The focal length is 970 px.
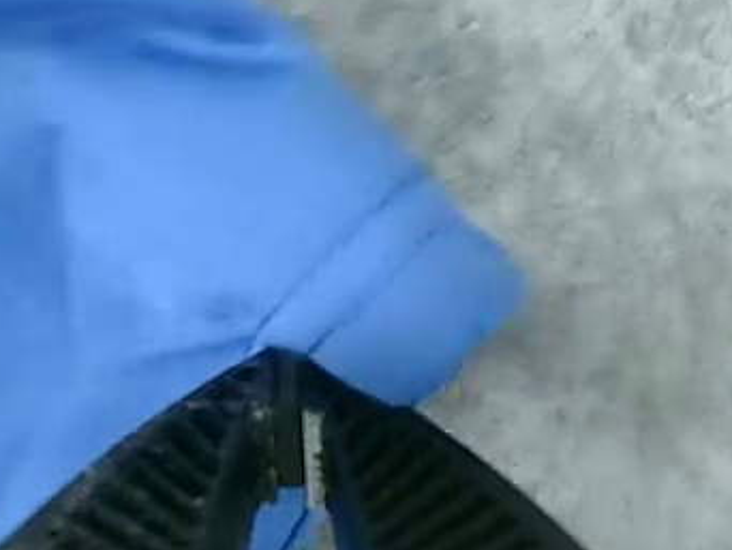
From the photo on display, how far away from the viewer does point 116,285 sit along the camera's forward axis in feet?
0.435

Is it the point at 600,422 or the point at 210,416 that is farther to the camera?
the point at 600,422

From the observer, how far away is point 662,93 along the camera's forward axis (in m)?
0.128

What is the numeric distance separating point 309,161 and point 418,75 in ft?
0.060

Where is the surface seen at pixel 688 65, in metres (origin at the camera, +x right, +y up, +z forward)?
(0.042, 0.027, 0.126)

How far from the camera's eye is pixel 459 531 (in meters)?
0.099

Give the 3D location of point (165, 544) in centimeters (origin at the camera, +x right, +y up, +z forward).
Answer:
(-2.0, -2.7, 9.7)

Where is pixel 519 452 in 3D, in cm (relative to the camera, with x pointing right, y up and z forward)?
(2.4, -2.8, 15.2)

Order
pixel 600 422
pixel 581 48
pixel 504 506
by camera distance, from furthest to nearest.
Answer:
pixel 600 422 > pixel 581 48 > pixel 504 506

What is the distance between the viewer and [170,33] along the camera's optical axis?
0.393ft

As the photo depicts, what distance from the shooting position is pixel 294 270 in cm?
12.9

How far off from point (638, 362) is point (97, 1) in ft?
0.298

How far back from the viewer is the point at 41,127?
12.5cm

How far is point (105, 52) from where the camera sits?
0.121m

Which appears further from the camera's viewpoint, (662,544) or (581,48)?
(662,544)

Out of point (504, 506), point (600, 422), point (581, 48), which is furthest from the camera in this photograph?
point (600, 422)

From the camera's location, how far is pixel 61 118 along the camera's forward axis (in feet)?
0.408

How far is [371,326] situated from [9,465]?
2.29 inches

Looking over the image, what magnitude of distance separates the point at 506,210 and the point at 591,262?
15mm

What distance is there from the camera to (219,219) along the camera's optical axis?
128mm

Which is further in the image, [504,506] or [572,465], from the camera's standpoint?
[572,465]

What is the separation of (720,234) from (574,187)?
0.072 feet
